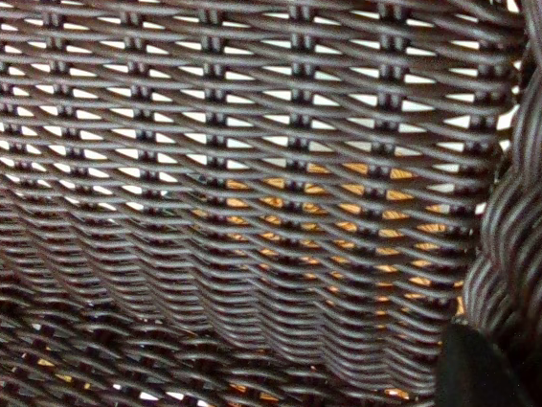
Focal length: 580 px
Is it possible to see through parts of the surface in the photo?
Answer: Yes, through its gaps.
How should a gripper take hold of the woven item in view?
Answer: It should grasp the thick braided edge gently, so that the thinner strands are not pulled or bent.
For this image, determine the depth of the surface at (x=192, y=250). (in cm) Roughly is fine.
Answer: 20 centimetres
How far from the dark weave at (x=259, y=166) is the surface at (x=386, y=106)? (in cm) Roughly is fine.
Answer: 4 centimetres
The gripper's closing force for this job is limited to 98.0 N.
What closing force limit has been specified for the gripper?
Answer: The specified closing force limit is 98.0 N.
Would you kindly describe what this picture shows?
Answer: The picture shows a close view of a dark brown wicker-like surface with a braided edge at the right, with white and orange-tan areas visible through its gaps and a dark, blurry shape at the lower right.
